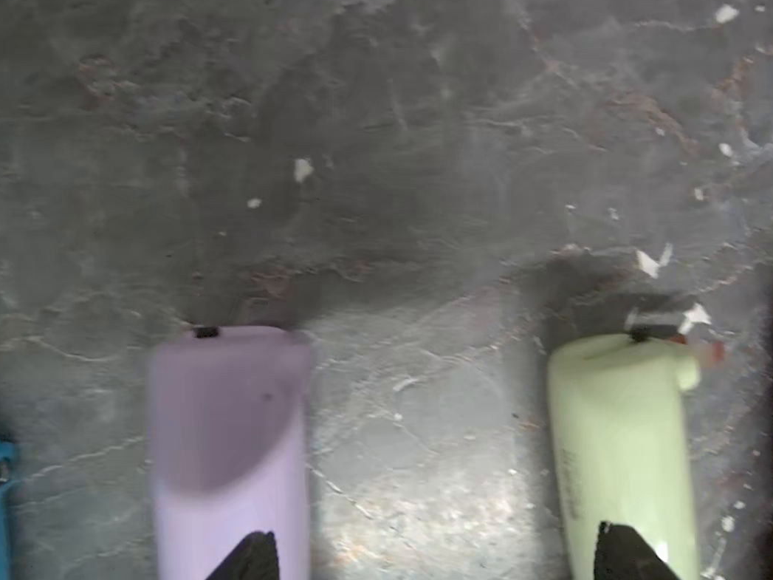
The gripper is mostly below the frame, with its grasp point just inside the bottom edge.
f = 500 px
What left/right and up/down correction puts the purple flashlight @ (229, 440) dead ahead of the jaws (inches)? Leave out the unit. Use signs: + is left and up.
(+2.0, +0.1)
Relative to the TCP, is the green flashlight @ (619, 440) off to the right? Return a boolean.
true
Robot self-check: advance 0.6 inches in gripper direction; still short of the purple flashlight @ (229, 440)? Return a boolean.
true
